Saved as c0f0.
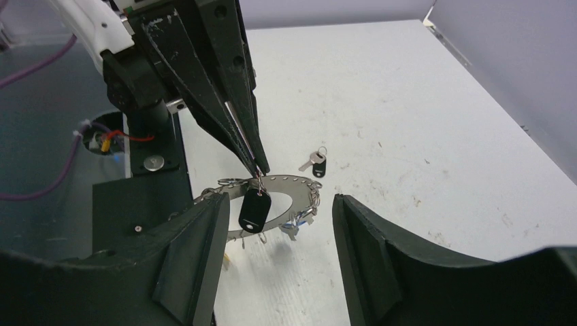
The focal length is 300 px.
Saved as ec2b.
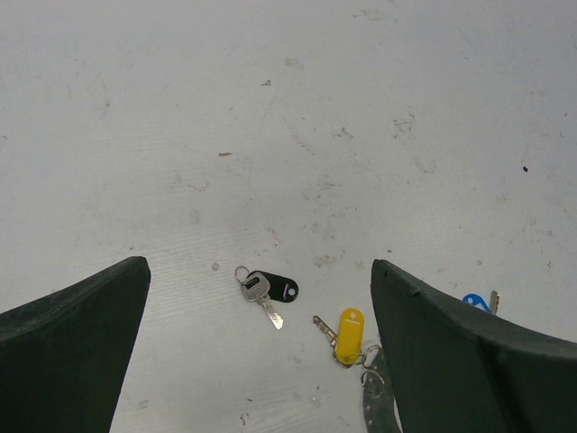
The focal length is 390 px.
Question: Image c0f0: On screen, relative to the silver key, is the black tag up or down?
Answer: down

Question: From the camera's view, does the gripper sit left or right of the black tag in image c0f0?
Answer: right

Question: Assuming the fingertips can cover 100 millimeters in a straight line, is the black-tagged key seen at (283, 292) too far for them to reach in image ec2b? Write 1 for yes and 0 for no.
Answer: 1

